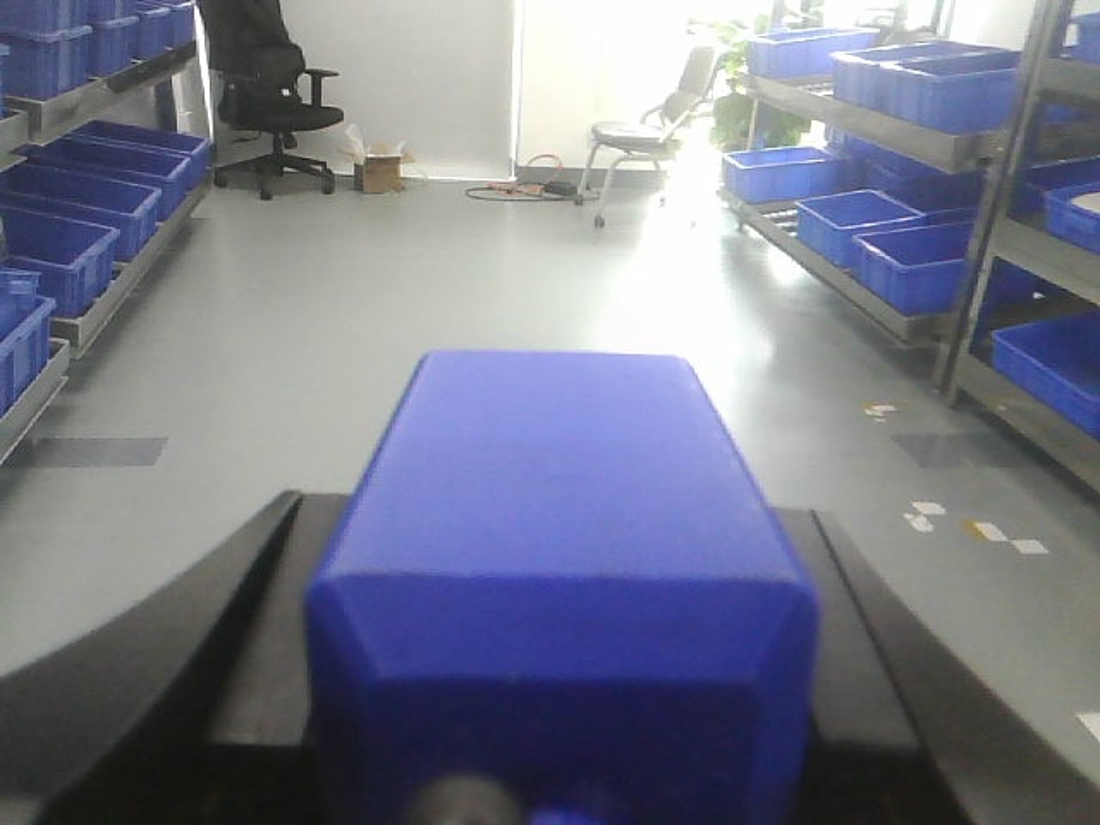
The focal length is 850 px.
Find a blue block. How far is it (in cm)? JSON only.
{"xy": [559, 600], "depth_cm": 7.1}
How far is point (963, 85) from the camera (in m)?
2.171
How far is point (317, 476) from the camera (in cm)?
198.4
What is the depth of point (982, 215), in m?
2.077
